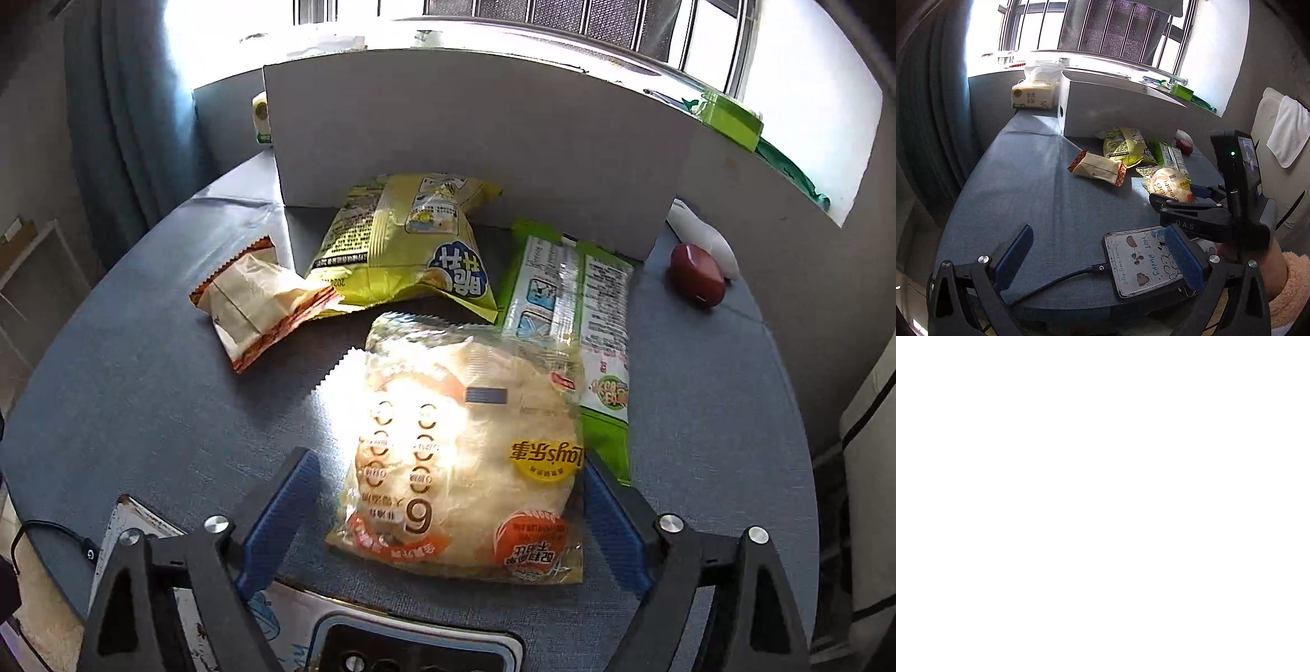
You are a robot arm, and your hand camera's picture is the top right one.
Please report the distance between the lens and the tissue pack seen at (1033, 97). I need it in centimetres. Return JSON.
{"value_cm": 38.4}
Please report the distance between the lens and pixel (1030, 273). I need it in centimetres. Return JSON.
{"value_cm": 12.3}
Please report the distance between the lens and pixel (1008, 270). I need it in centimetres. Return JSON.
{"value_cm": 6.5}
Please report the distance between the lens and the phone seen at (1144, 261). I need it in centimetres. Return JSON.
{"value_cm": 14.7}
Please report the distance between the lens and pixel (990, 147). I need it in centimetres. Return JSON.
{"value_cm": 24.9}
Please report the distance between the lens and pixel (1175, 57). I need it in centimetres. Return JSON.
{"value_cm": 78.2}
